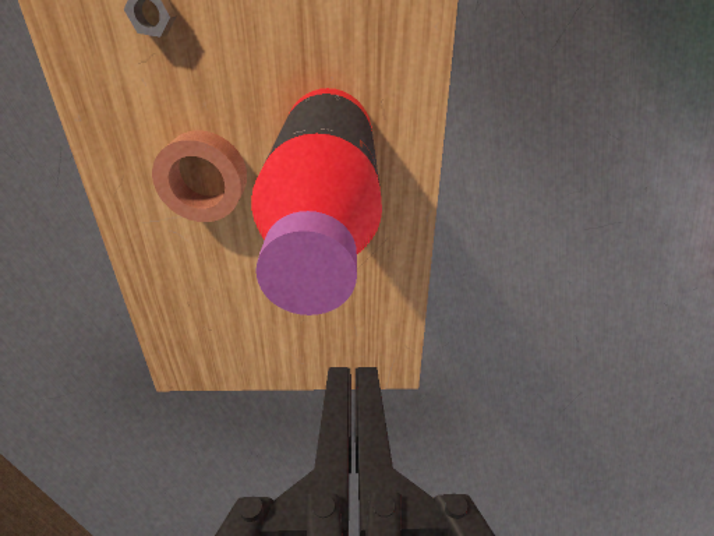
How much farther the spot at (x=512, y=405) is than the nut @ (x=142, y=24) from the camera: 16.7 centimeters.
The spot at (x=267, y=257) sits 12.8 centimeters from the camera.
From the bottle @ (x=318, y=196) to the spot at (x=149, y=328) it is 25.2 centimeters.
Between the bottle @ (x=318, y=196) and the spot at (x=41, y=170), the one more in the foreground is the bottle @ (x=318, y=196).
